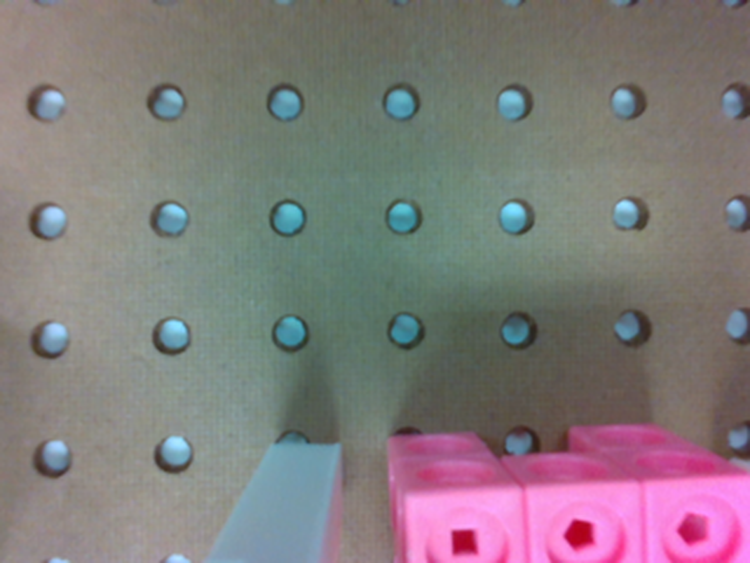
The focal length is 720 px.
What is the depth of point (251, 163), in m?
0.156
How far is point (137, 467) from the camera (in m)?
0.154
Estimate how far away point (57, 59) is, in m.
0.154
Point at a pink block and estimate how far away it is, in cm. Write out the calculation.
Position in the image: (584, 512)
Opposite edges: (526, 507), (641, 507)
Apparent size = 641 - 526 = 115 px
Physical size ~ 1.9 cm
Distance = focal length * physical size / apparent size = 720 * 1.9 / 115 = 11.9 cm
